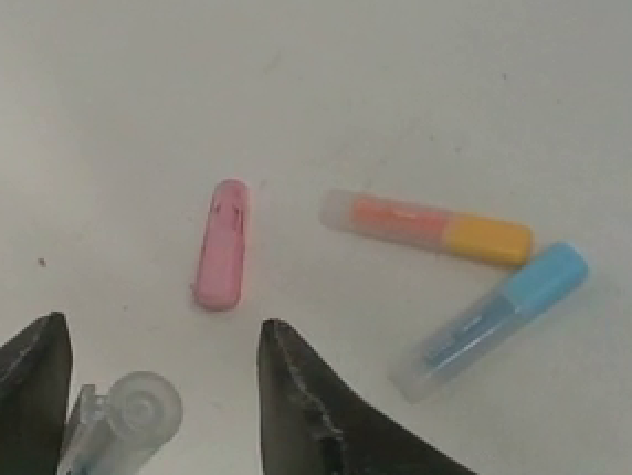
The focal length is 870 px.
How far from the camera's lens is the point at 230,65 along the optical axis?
1.962 feet

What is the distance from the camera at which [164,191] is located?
560 mm

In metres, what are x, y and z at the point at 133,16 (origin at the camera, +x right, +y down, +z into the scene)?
(-0.136, -0.164, 0.633)

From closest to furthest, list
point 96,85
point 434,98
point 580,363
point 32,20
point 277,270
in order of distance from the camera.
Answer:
point 580,363 → point 277,270 → point 434,98 → point 96,85 → point 32,20

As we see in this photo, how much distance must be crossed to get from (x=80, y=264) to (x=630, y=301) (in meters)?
0.32

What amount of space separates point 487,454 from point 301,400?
0.37 meters

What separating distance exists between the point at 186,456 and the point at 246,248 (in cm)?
13.0

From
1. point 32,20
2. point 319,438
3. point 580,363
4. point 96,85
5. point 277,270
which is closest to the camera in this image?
point 319,438

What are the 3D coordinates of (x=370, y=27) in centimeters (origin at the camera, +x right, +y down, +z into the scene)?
(3.5, -14.1, 59.4)

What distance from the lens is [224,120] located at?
0.58 metres

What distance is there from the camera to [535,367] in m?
0.47

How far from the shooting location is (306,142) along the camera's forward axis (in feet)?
1.84

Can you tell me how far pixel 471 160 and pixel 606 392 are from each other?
0.509ft

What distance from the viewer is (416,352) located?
487 millimetres

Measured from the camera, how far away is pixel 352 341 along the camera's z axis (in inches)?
19.50

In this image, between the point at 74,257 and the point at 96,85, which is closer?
the point at 74,257

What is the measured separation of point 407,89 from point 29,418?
483mm

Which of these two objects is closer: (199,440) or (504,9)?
(199,440)

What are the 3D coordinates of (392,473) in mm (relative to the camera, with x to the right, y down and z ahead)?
(7, 23, 84)

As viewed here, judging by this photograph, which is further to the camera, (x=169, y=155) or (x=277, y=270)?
(x=169, y=155)

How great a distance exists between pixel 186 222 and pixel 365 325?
13.4cm

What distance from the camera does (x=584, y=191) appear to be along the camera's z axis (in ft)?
1.70

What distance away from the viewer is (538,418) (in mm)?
462
